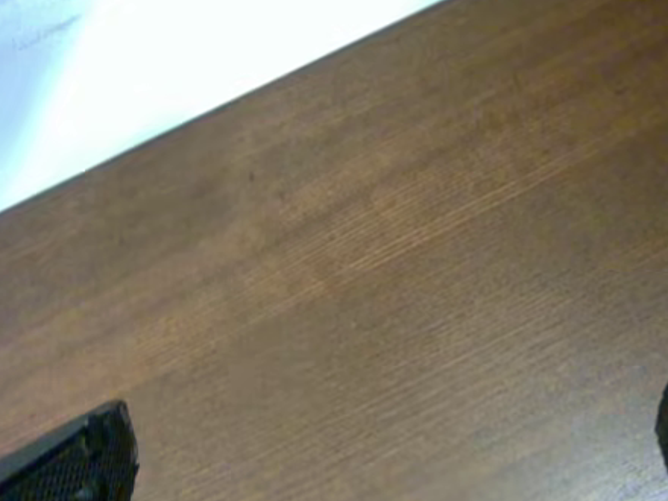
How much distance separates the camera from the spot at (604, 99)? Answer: 31.1 centimetres from the camera.
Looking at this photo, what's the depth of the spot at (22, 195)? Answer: 34.9 centimetres.
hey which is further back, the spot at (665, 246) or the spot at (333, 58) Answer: The spot at (333, 58) is deeper.
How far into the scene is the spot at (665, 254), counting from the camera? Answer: It's about 28.8 centimetres away.
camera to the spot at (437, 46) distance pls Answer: About 33.3 centimetres from the camera.
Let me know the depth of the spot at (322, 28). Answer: 32.5 centimetres or so.
